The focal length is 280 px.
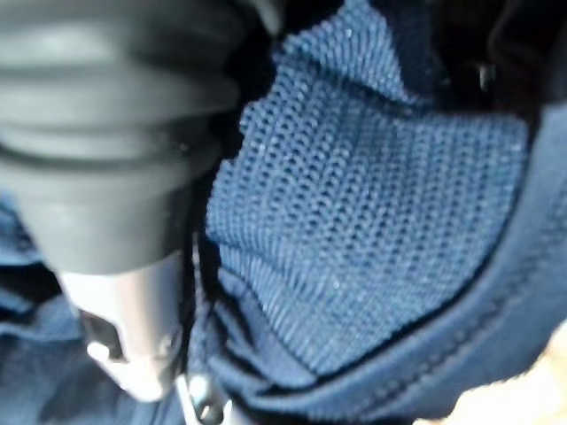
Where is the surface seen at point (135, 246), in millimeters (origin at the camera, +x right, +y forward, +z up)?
(-31, 64, -5)

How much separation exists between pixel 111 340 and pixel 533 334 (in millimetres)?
108

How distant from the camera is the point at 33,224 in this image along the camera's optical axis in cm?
6.2

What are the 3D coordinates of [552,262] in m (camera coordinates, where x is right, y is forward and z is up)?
(0.065, 0.063, -0.008)

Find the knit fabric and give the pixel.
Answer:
(372, 203)

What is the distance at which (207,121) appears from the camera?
6.1 centimetres

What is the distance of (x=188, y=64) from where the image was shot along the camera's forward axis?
2.03 inches

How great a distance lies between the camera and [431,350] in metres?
0.070

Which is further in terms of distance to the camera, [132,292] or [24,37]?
[132,292]

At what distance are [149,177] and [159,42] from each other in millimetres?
24

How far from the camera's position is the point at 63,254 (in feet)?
0.210

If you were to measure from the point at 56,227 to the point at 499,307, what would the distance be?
0.339 feet

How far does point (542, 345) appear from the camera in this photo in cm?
7.3

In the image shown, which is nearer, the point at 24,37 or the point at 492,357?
the point at 24,37

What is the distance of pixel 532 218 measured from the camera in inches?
2.40

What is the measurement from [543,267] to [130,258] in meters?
0.095

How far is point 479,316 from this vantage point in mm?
69
